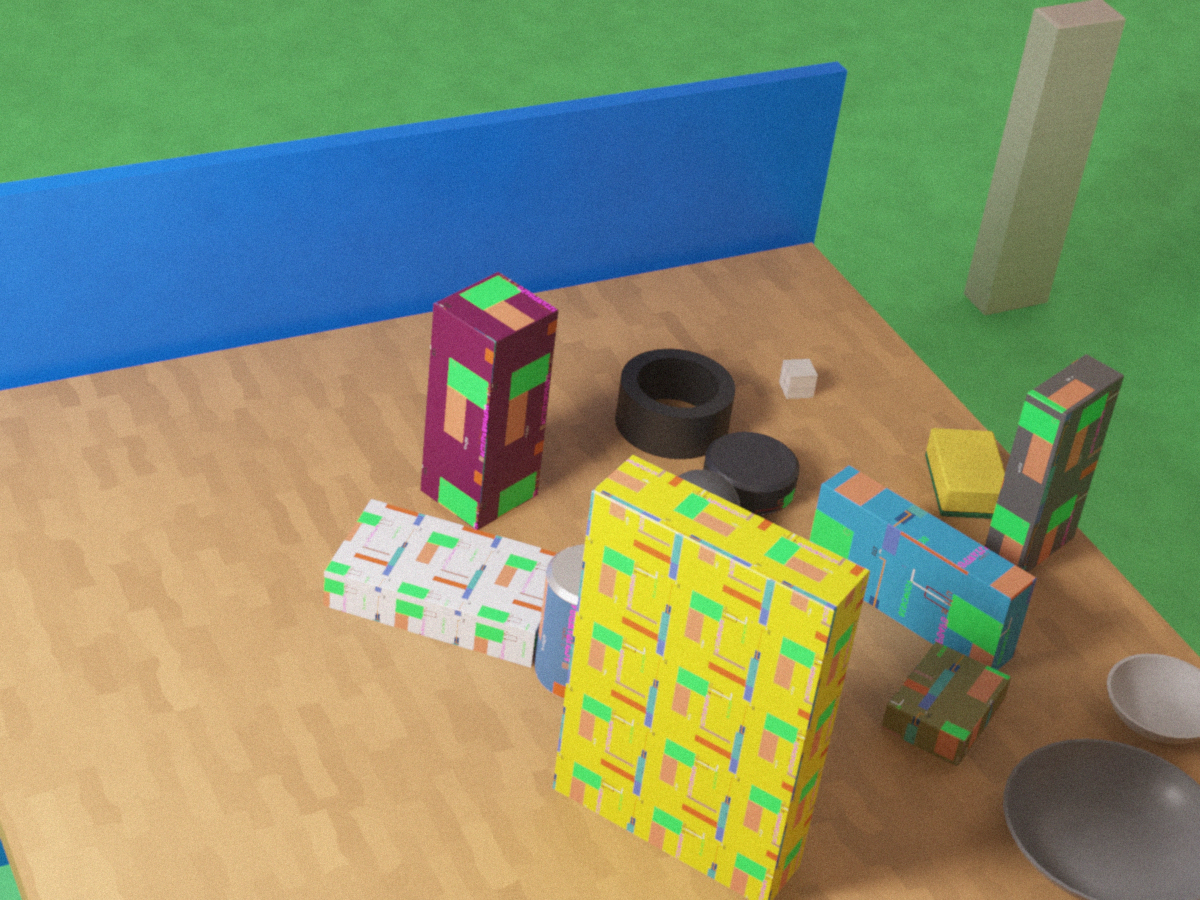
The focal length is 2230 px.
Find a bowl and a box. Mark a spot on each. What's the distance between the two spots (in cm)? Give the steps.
Bowl: pixel (1106, 821), depth ~ 173.1 cm
Box: pixel (441, 581), depth ~ 181.4 cm
Difference across the image ~ 55.2 cm
Depth difference = 181.4 - 173.1 = 8.3 cm
Total distance = sqrt(difference across the image**2 + depth difference**2) = sqrt(55.2**2 + 8.3**2) = 55.8 cm
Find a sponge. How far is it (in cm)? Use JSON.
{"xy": [965, 472], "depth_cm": 201.3}
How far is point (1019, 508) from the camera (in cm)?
191.8
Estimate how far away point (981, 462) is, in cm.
202.8
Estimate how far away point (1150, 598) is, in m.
2.955
